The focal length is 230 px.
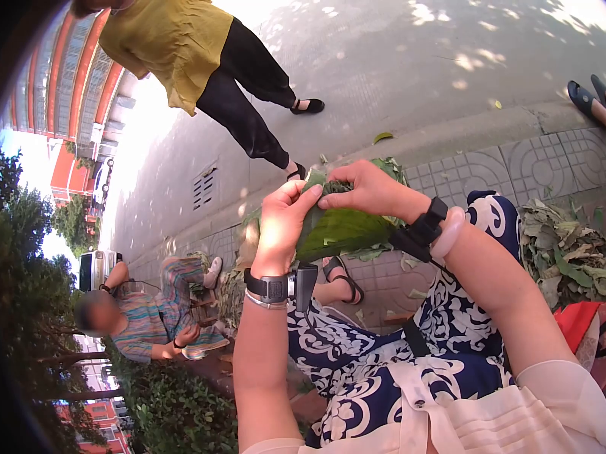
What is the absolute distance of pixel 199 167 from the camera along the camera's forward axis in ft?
6.38

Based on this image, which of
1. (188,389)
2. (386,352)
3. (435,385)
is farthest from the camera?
(188,389)

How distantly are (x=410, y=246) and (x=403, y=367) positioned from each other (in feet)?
0.57

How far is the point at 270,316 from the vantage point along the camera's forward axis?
29.6cm

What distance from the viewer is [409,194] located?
272mm

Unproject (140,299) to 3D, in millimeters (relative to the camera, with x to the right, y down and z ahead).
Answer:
(-945, 393, 1041)

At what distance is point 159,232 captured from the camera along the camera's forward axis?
2.43 m

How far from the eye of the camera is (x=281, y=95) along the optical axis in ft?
3.49

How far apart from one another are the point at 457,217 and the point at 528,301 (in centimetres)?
15.0

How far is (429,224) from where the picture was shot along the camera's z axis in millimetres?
258

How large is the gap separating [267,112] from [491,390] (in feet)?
5.47

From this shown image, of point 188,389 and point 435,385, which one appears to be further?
point 188,389

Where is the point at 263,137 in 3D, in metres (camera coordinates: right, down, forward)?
(-0.172, -0.373, 0.918)

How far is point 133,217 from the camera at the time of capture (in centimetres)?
333.7

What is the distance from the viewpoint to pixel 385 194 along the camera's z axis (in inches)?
11.12

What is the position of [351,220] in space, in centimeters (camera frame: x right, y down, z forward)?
(10.1, -1.4, 48.1)

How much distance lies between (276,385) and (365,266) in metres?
0.66

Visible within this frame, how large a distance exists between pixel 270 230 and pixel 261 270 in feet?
0.17

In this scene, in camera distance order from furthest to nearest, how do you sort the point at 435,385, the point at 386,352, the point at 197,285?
the point at 197,285 → the point at 386,352 → the point at 435,385

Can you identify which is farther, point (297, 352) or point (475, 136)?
point (475, 136)

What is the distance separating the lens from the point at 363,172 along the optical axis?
0.30 metres

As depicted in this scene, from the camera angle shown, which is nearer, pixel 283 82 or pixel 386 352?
pixel 386 352

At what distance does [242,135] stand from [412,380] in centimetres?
94.1
